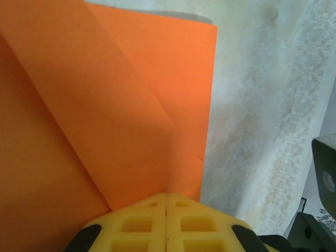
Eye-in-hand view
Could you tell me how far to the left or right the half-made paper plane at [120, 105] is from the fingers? 15 millimetres left
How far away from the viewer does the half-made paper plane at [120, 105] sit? 67 millimetres
